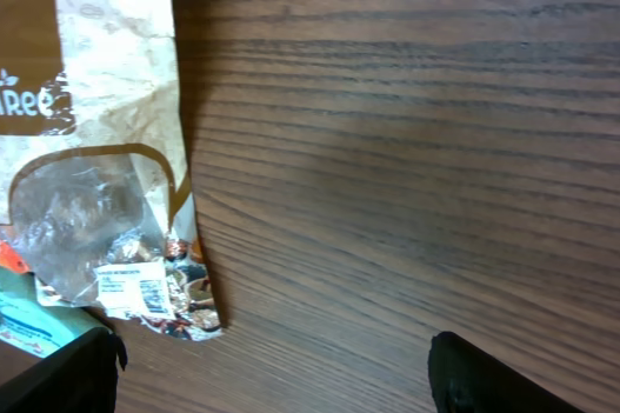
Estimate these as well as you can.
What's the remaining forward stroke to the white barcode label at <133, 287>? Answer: Estimated 12.2 centimeters.
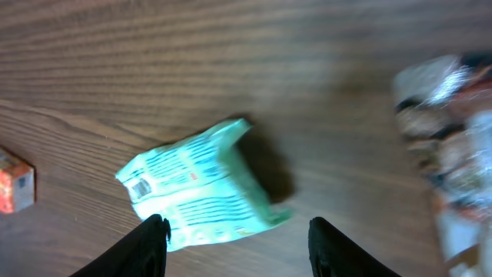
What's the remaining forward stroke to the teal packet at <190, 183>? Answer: Estimated 5.8 centimeters.
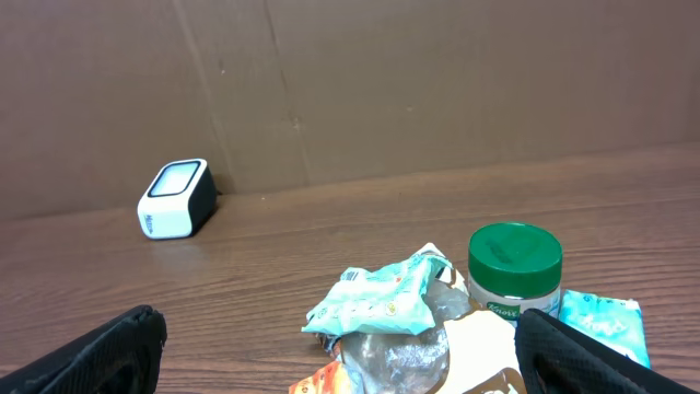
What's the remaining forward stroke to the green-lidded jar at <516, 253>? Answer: Estimated 14.6 centimeters.
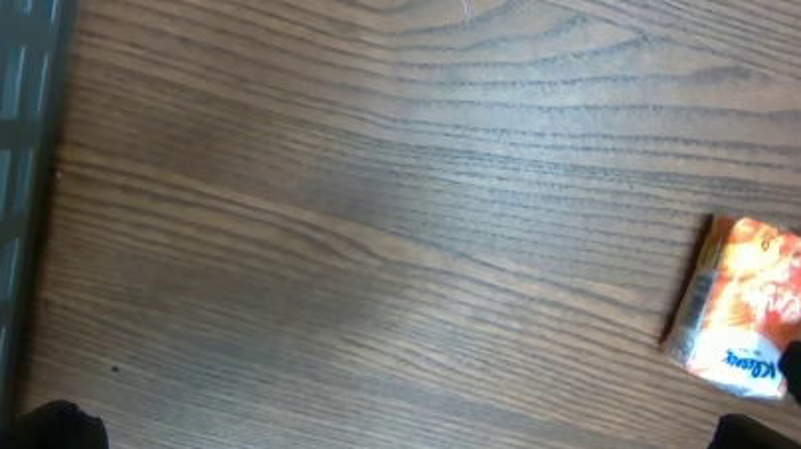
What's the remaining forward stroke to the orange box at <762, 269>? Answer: Estimated 17.7 centimeters.
